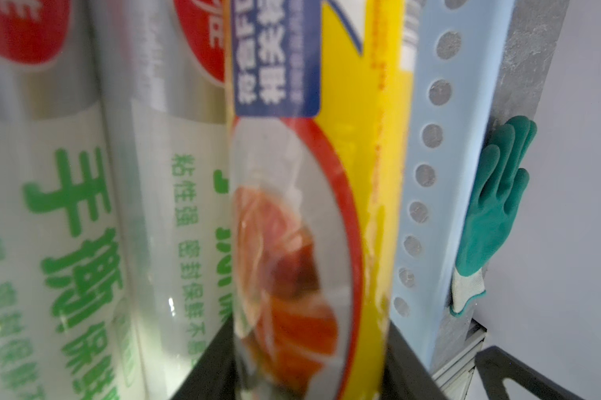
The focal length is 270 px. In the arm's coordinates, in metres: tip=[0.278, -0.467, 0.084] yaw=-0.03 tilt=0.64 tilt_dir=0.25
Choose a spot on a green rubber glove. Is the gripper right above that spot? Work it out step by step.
Green rubber glove: pixel (495, 201)
Where the gripper would land: (270, 286)
Error right in the picture: about 0.273 m
Error up in the picture: about -0.036 m (measured parallel to the ground, though from here the point appears above the landing spot)
Picture right, in the arm's axes = (cos(yaw), sin(yaw)) = (cos(-0.03), sin(-0.03)) = (1.000, -0.030)
Picture up, in the arm's axes = (-sin(yaw), cos(yaw)) = (0.030, 1.000)
Move = error right * picture right + error up * picture up = 0.273 * (1.000, -0.030) + (-0.036) * (0.030, 1.000) = (0.272, -0.044) m
New position = tip + move = (0.278, -0.467) + (0.272, -0.044) = (0.550, -0.511) m
Length of the move = sqrt(0.272^2 + (-0.044)^2) = 0.276 m
Lined up (within 0.02 m)? 0.276 >= 0.02, so no
